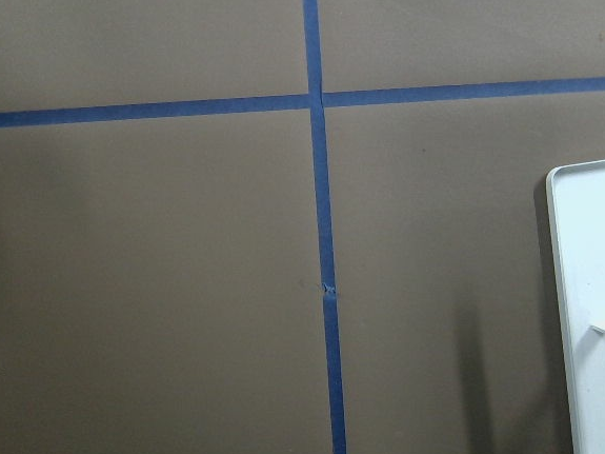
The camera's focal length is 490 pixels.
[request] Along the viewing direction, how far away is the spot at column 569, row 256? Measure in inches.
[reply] 13.8 inches.
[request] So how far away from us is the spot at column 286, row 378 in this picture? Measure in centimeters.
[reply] 34.7 centimeters.
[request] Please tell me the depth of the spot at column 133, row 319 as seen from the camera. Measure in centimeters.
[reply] 34.1 centimeters.
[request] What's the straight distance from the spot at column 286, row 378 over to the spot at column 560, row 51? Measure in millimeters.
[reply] 301 millimeters.
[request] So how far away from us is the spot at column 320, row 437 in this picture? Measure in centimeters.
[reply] 35.0 centimeters.
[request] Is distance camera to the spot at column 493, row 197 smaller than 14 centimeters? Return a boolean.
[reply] False
